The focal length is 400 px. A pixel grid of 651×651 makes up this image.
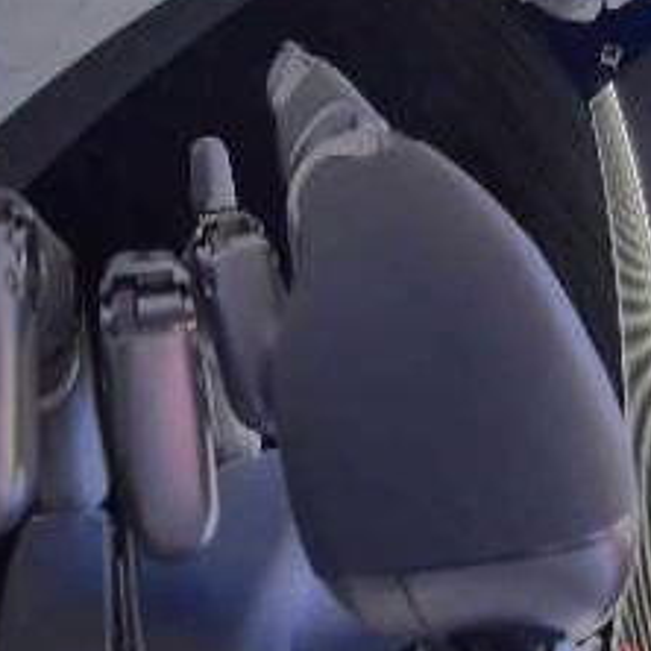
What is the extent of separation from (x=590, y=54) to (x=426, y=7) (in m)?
1.461

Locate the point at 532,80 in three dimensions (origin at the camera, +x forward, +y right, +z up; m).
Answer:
(1.697, 1.092, 0.971)

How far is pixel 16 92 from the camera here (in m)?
0.162

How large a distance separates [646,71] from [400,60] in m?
2.030

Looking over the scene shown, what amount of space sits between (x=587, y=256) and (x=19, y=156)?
199.0 centimetres

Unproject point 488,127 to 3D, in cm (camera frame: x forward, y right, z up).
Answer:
(138.8, 65.2, 60.5)

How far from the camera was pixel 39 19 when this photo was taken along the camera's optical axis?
0.466 feet

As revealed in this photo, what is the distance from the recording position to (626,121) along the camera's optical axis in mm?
1859

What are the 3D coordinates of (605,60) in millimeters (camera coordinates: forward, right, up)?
(1935, 1877, 1295)

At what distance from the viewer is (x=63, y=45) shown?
173mm

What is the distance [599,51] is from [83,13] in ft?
9.460

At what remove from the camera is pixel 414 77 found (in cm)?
123.0

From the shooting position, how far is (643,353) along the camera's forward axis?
1357 millimetres

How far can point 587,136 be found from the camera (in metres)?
1.926

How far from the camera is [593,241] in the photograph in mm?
1651

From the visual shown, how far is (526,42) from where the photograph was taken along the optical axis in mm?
1796
